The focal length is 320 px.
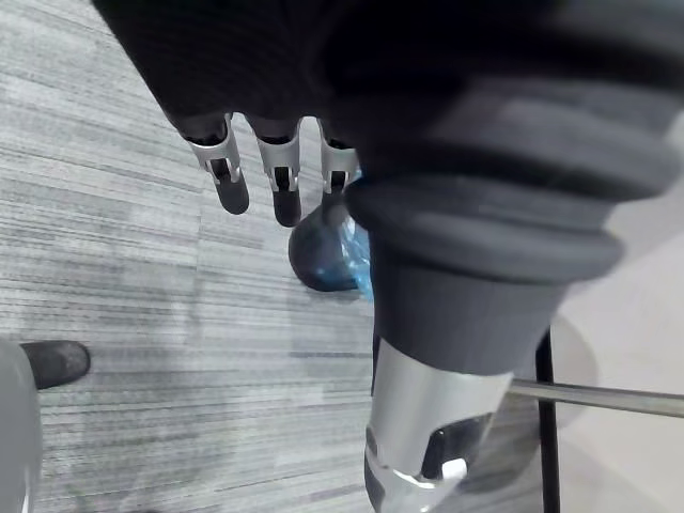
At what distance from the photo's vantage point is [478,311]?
0.203 feet

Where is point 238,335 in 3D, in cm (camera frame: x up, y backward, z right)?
(-12.1, -57.2, -19.7)

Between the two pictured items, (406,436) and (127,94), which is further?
(127,94)

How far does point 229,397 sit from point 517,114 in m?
0.606

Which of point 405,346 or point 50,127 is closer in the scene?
point 405,346

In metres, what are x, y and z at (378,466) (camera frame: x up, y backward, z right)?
(-0.057, -0.092, 0.008)

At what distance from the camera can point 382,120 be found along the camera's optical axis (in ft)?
0.178

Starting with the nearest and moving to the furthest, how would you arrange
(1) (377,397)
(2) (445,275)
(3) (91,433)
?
(2) (445,275), (1) (377,397), (3) (91,433)

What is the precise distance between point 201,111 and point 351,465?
732mm

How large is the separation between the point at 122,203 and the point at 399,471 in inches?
22.44

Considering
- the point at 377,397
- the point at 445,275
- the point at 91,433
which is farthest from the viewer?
the point at 91,433

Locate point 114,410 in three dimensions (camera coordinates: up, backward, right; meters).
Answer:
(-0.209, -0.469, -0.341)

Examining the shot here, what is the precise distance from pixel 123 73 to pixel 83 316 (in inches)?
15.22

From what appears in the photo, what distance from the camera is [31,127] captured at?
449 millimetres

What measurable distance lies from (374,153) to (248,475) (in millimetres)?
647

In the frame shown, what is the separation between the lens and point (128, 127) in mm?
513

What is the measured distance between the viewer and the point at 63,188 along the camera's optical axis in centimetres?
46.2

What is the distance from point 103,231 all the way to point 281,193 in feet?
1.510

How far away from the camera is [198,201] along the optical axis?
0.558 m

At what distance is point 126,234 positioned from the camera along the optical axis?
0.497 metres

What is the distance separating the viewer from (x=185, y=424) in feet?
1.683

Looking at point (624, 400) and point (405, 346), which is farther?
point (624, 400)

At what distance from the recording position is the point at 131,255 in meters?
0.497
